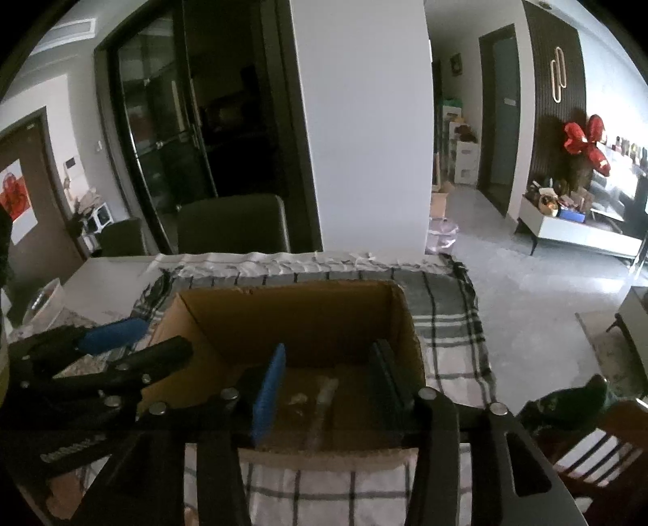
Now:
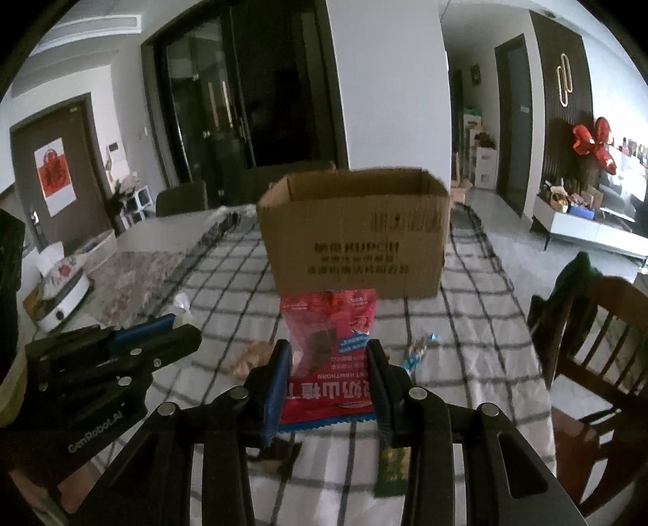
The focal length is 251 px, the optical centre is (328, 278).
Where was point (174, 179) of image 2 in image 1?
[131, 192]
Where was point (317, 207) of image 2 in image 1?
hidden
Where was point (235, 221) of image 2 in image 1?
[167, 287]
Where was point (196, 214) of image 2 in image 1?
[137, 261]
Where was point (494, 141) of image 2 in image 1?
[476, 135]
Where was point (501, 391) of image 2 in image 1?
out of view
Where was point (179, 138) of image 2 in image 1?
[133, 149]
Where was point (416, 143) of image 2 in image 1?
[391, 149]
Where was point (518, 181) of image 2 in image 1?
[501, 178]
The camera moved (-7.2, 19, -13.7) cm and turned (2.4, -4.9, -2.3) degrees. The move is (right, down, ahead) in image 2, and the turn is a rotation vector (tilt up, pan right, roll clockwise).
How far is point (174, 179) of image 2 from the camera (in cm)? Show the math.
In image 1: (131, 192)
Lens distortion: too large to triangulate
Depth ~ 171.6 cm
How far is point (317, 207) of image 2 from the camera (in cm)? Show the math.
In image 1: hidden, so can't triangulate
Depth ~ 26.9 cm
